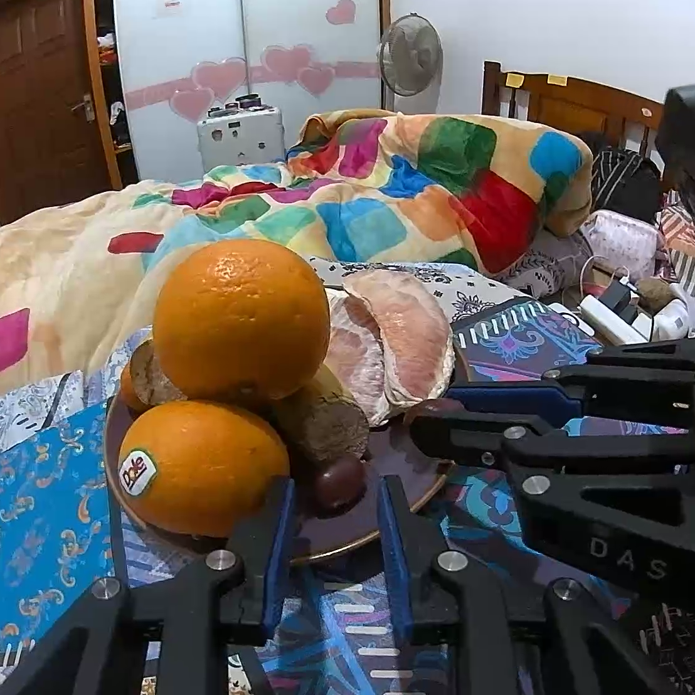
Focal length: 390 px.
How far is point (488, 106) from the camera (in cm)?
120.1
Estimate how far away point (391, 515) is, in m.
0.097
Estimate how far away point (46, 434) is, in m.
0.197
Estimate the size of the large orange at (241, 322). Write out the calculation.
Real size: about 5.5 cm
Endpoints: (241, 239), (241, 400)
Apparent size = 400 - 239 = 161 px
